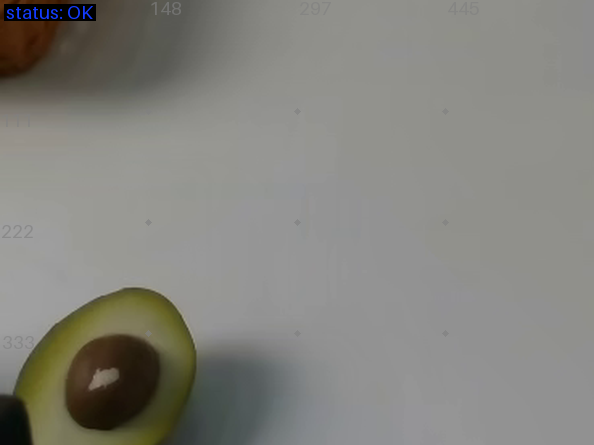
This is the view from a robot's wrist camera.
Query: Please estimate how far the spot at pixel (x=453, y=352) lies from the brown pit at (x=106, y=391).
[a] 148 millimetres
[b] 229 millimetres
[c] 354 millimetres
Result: a
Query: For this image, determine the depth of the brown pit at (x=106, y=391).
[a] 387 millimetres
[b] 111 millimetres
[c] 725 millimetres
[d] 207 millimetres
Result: a
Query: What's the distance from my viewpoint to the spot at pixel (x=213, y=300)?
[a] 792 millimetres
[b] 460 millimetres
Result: b
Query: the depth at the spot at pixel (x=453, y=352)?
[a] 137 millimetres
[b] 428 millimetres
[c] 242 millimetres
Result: b
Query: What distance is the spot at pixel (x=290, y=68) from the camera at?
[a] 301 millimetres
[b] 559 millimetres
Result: b
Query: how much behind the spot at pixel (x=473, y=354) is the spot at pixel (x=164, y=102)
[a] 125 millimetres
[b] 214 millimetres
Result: a
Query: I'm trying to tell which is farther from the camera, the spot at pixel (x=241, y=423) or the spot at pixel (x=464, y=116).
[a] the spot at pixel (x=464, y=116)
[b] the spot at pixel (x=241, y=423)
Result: a
